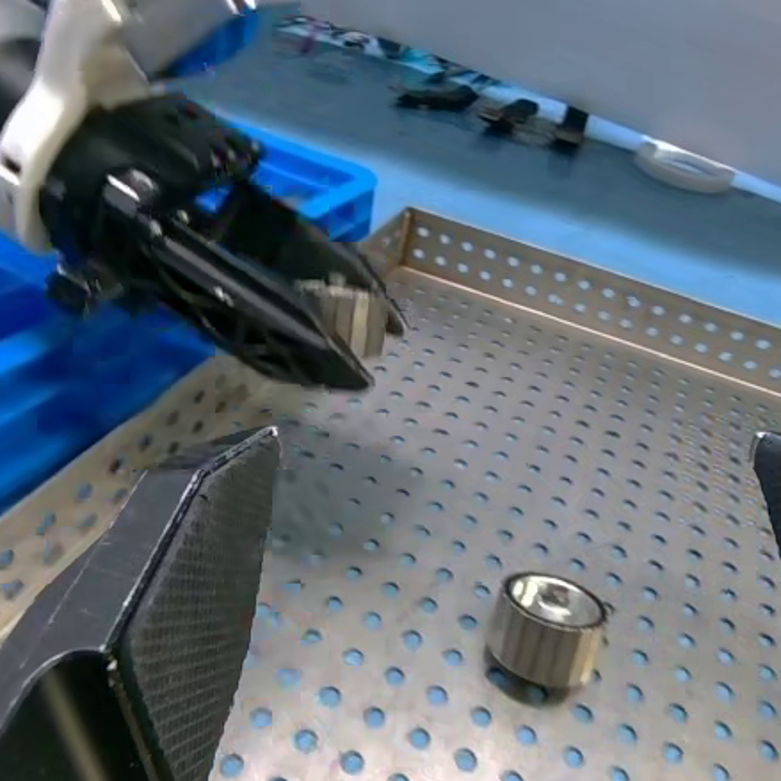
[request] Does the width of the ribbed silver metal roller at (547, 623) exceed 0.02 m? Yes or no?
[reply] Yes.
